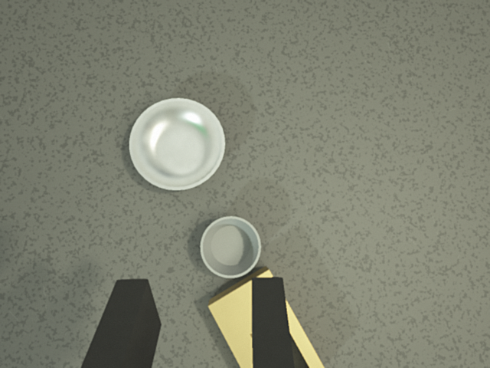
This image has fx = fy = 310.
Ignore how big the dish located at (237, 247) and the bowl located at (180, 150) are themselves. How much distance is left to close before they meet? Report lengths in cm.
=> approximately 4 cm
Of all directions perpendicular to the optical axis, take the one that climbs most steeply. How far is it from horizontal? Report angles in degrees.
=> approximately 9 degrees
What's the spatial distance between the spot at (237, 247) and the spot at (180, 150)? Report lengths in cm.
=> approximately 11 cm
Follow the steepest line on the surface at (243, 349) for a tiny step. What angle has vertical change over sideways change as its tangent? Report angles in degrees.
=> approximately 0 degrees
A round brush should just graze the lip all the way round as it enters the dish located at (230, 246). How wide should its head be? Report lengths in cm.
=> approximately 5 cm
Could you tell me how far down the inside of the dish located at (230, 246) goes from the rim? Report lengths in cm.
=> approximately 2 cm
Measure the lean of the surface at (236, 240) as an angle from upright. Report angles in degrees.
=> approximately 90 degrees
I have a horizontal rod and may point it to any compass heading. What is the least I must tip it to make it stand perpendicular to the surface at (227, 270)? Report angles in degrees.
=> approximately 16 degrees
